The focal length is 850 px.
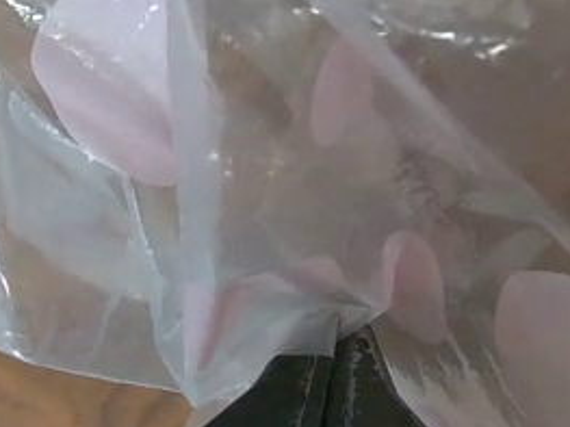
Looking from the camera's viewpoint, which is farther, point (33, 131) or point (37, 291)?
point (37, 291)

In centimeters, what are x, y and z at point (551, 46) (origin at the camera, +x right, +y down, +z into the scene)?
(3.1, -2.0, 9.6)

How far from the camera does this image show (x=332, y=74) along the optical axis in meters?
0.11

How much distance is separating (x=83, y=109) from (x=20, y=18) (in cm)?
1.6

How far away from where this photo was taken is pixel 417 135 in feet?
0.36

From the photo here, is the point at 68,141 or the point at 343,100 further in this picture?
the point at 68,141

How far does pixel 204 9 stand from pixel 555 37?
0.05 meters

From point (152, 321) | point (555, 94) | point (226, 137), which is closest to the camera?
point (555, 94)

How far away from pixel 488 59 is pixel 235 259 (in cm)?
4.9

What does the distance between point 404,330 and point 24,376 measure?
125mm

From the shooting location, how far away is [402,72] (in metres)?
0.10

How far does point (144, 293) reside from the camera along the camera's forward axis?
0.15 meters

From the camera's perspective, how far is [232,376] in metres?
0.14

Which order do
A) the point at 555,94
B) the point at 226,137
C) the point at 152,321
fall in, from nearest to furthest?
1. the point at 555,94
2. the point at 226,137
3. the point at 152,321

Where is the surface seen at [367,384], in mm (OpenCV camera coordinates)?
(11, 22, 108)

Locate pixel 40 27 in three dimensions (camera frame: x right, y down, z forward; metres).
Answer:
(-0.035, -0.027, 0.126)

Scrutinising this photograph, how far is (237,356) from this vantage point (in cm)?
13.5

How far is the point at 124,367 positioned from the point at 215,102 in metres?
0.07

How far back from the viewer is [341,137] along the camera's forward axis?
0.11m

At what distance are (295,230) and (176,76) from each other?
0.03 m

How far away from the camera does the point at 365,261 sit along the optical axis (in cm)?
11.9

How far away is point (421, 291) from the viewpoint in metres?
0.12
